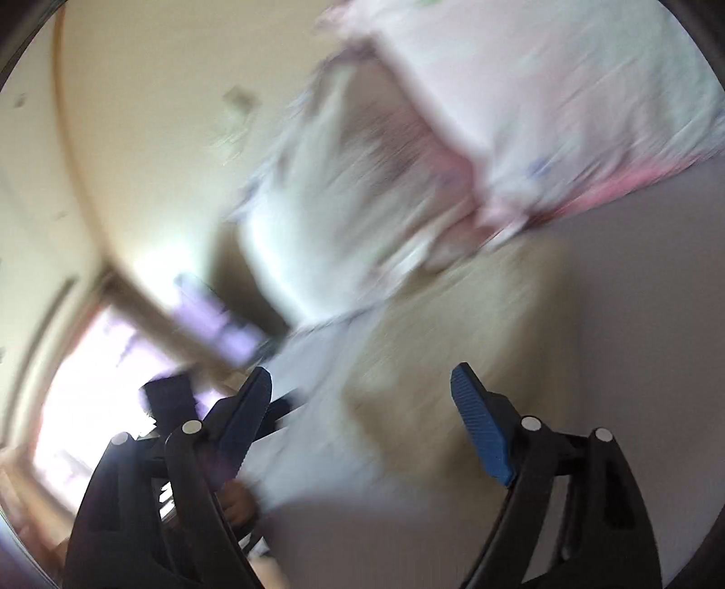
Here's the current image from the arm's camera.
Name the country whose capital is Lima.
Peru
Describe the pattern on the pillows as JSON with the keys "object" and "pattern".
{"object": "pillows", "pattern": "blurry pink patches on white"}
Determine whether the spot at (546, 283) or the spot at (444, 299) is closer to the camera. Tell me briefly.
Going with the spot at (546, 283).
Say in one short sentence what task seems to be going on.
Grippers seem to be handling or folding a beige cloth on a bed.
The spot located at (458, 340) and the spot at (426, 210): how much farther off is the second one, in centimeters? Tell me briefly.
Around 8.4 centimetres deeper.
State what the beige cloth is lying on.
The bed
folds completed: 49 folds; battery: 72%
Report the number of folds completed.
49 folds
